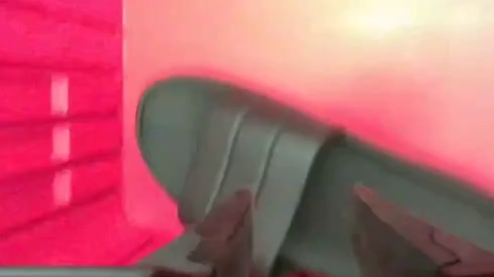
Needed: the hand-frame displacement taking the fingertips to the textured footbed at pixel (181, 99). left: 2.8 in, up: 0.2 in, forward: 5.2 in
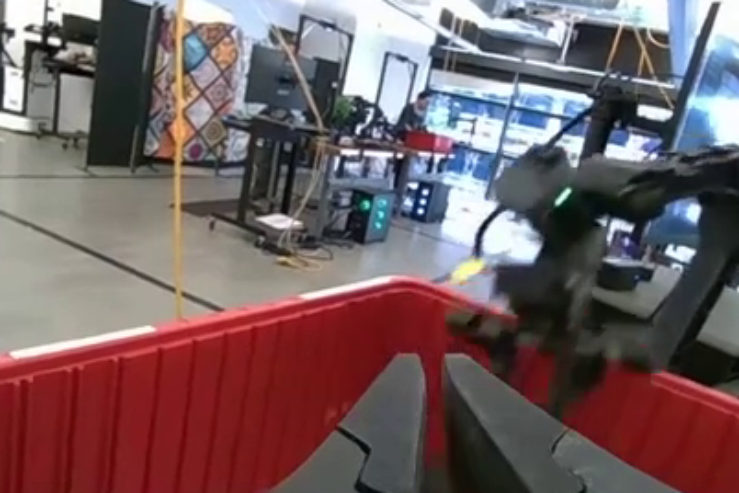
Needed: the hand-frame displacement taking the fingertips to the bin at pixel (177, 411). left: 6.4 in, down: 7.9 in, forward: 11.5 in
